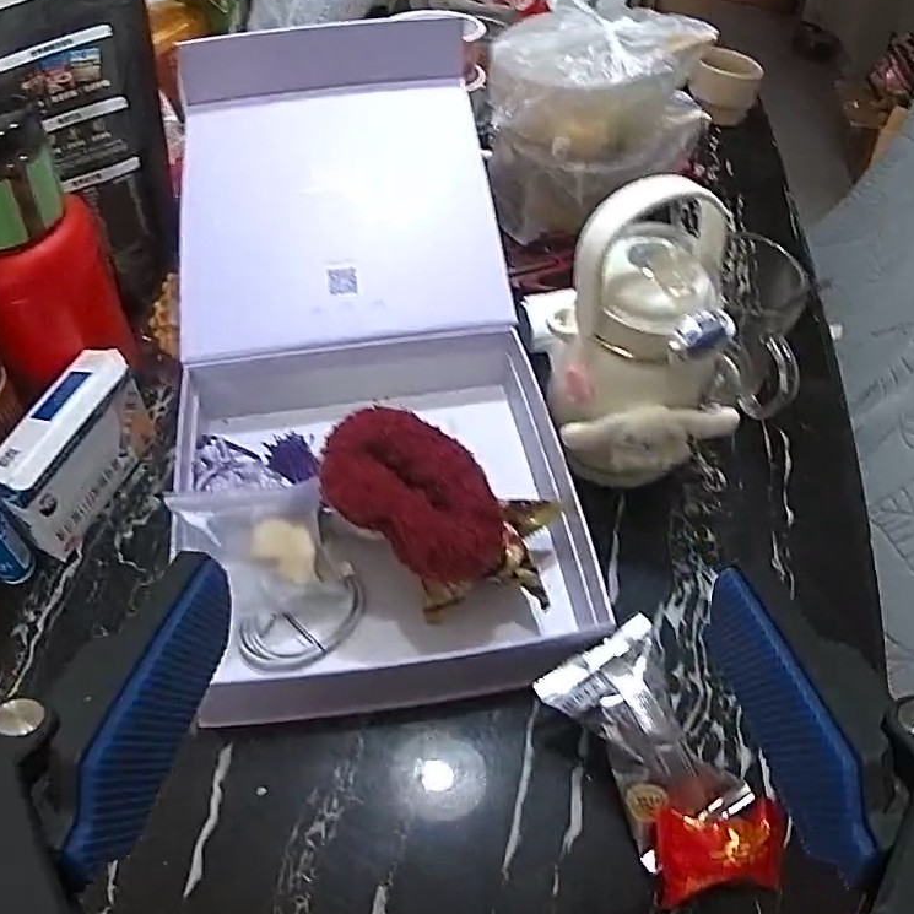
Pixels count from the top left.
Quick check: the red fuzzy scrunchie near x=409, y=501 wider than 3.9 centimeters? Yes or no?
yes

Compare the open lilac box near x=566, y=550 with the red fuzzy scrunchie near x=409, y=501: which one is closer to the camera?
The red fuzzy scrunchie is closer.

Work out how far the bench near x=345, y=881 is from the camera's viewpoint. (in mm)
Depth: 303 millimeters.

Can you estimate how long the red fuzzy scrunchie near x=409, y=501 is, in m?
Roughly 0.110 meters at its longest.

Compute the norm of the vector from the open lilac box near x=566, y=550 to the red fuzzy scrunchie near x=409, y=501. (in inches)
Around 4.6 inches.

